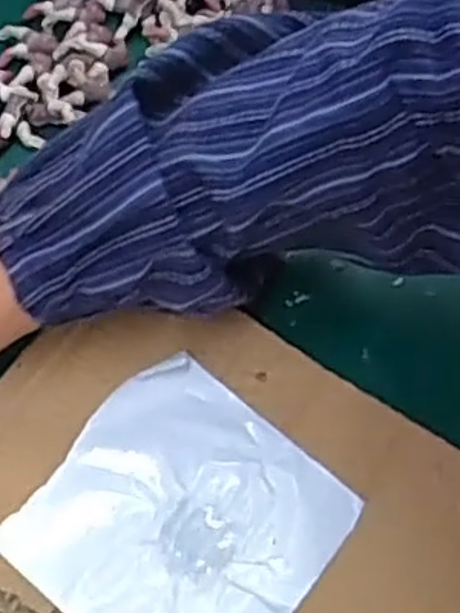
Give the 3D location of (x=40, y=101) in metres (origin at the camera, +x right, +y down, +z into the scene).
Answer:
(-0.108, -0.117, 0.493)

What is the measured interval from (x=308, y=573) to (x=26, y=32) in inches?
13.28

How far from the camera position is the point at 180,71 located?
0.353 m

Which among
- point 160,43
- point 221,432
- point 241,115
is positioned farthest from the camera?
point 160,43

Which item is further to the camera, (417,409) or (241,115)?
(417,409)

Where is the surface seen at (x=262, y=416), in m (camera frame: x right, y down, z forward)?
(0.015, 0.050, 0.418)

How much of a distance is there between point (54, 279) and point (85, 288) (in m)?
0.013

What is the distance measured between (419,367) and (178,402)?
12.0cm

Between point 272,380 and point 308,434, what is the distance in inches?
1.18

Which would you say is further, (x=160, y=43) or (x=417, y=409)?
(x=160, y=43)

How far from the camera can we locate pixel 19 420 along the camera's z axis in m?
0.400

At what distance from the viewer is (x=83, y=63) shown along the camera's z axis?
492 mm

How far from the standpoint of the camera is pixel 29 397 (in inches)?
15.96

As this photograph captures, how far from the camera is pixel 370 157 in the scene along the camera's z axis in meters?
0.321

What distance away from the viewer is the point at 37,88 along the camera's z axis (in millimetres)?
502

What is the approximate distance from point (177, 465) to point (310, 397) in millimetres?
71

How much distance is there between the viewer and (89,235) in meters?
0.338

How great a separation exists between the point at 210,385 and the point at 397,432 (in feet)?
0.290

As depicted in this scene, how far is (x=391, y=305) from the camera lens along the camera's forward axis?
18.27 inches

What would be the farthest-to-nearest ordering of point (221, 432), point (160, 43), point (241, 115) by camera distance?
point (160, 43) > point (221, 432) > point (241, 115)

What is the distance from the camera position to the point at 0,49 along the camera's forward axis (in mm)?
522

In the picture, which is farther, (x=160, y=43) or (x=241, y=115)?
(x=160, y=43)

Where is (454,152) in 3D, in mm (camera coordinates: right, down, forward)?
(80, -56, 322)
